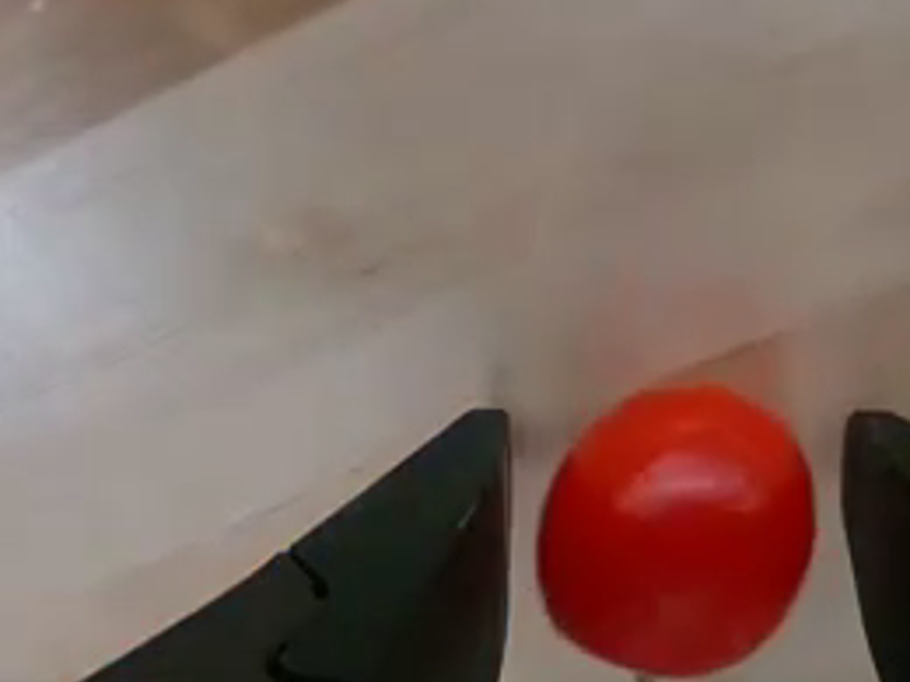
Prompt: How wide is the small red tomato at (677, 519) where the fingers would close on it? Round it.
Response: 1 inch

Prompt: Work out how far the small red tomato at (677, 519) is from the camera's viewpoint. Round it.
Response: 4 inches

